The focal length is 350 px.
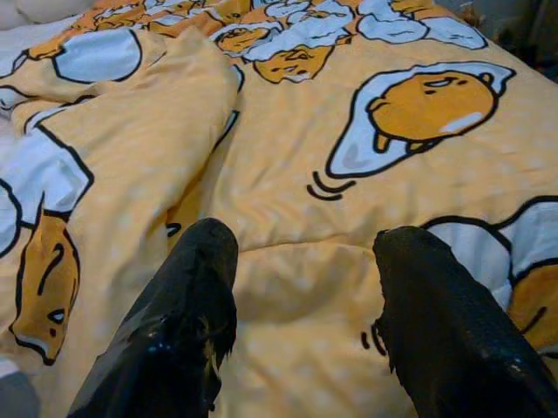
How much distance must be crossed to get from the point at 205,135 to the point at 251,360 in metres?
0.22

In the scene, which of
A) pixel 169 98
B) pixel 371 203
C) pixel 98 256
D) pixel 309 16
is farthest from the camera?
pixel 309 16

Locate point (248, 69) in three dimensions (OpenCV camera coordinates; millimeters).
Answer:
(-45, -207, 531)

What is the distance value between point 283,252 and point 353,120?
0.17 metres

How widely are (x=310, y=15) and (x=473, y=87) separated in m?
0.42

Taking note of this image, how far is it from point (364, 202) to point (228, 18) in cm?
65.3

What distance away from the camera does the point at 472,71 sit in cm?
41.1

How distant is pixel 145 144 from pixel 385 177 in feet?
0.77

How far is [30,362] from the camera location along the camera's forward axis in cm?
31.3

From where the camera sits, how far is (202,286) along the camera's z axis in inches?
2.81

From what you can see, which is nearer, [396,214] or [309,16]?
[396,214]

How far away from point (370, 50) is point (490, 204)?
0.997ft

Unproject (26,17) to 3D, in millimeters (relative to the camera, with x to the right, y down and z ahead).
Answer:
(-863, -645, 1206)

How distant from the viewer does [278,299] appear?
0.30 meters

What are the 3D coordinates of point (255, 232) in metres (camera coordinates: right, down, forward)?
(-0.020, 0.024, 0.309)

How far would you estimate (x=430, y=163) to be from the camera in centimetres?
32.0

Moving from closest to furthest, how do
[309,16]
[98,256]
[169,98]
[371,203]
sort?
[98,256] → [371,203] → [169,98] → [309,16]

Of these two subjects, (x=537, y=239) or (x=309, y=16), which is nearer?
(x=537, y=239)

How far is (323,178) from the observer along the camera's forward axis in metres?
0.33

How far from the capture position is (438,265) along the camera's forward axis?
0.07m

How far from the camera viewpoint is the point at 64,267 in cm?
28.7

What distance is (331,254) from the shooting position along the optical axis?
0.975 feet

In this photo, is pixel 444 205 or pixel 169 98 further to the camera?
pixel 169 98
